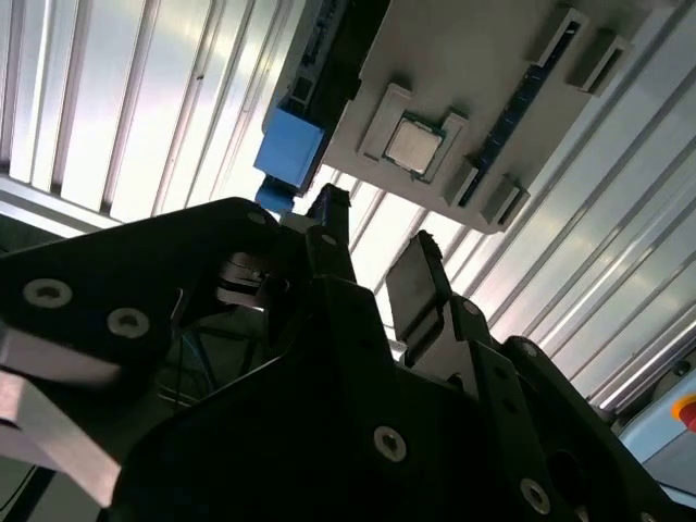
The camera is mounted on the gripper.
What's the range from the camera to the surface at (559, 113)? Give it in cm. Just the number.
31.1
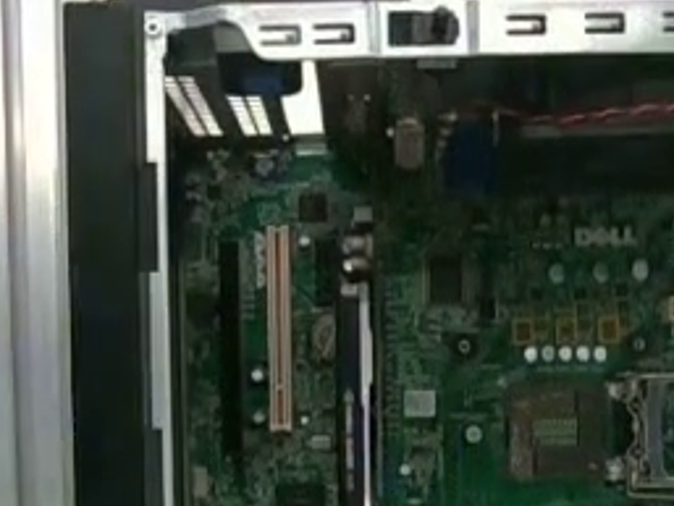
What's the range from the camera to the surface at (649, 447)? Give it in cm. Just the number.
43.1
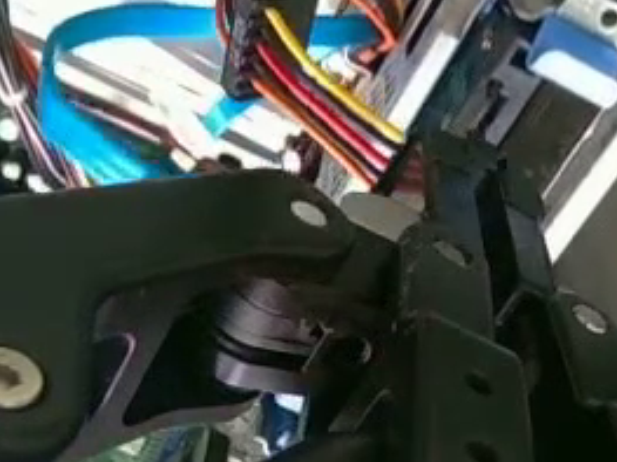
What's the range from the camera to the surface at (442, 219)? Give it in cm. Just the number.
13.1
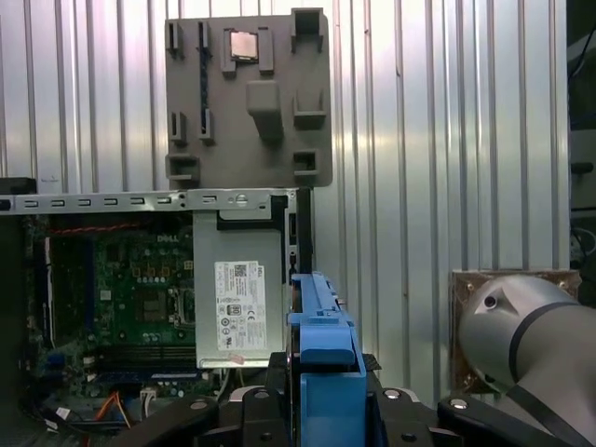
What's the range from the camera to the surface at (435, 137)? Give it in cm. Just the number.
47.5
